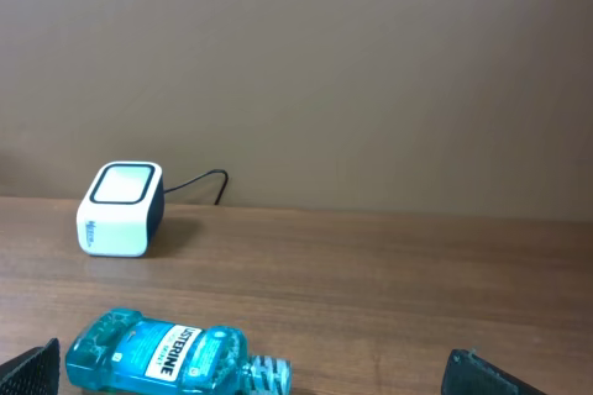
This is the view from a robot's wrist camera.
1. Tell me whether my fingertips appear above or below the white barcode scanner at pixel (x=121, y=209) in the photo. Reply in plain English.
The fingertips appear below the white barcode scanner at pixel (x=121, y=209) in the photo.
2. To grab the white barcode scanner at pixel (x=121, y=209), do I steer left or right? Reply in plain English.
With respect to the fingers, the white barcode scanner at pixel (x=121, y=209) is located on the left.
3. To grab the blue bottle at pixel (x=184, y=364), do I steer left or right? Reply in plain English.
With respect to the fingers, the blue bottle at pixel (x=184, y=364) is located on the left.
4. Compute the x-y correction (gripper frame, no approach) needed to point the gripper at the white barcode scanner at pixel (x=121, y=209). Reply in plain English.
Aligning the claw with the white barcode scanner at pixel (x=121, y=209) in the gripper frame takes 6.2 in left and 4.6 in down.
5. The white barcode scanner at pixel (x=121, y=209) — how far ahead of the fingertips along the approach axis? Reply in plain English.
Along where the gripper points, the separation between its tips and the white barcode scanner at pixel (x=121, y=209) is 14.7 in.
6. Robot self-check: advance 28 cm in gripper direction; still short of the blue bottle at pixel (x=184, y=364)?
No.
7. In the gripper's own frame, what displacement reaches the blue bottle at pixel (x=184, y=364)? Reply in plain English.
In the end effector's own frame, reaching the blue bottle at pixel (x=184, y=364) takes a move of 1.9 in left, 5.4 in down and 5.6 in forward.
